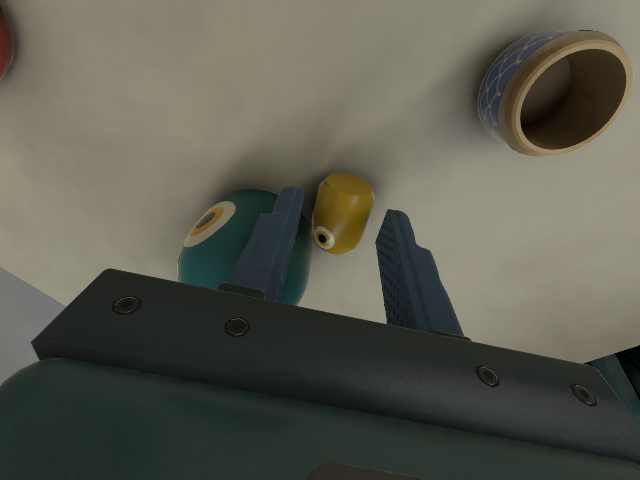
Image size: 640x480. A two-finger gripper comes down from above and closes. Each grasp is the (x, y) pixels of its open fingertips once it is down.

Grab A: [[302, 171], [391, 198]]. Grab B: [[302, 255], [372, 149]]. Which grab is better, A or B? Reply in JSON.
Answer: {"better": "A", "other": "blocked"}

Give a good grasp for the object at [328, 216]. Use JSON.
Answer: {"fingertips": [[307, 151], [365, 250]]}

